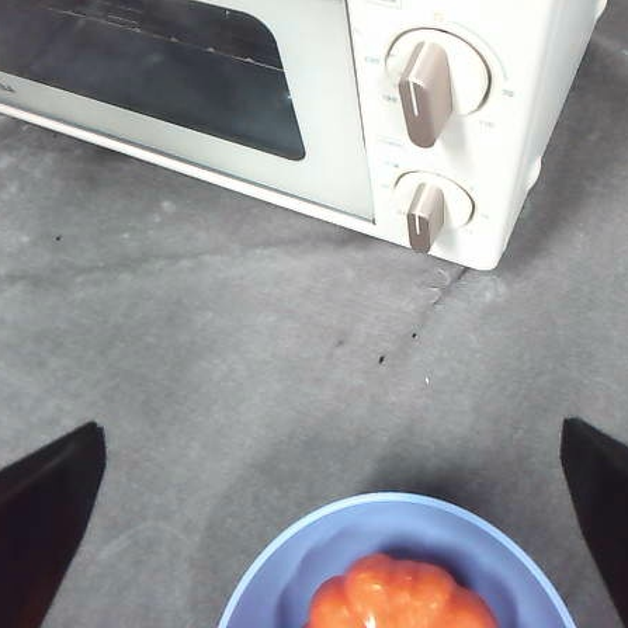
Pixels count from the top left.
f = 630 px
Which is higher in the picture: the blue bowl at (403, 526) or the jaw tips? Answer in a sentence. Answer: In the picture, the jaw tips appear higher than the blue bowl at (403, 526).
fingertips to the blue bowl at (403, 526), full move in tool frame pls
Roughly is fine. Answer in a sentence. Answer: The gripper should go 3 cm to the right, 12 cm down and 11 cm forward.
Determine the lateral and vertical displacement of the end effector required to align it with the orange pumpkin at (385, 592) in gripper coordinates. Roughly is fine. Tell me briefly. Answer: You'd move 2 cm to the right and 11 cm down.
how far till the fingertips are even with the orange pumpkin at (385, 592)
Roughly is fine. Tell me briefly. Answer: Still 7 cm.
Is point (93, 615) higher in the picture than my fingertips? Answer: No.
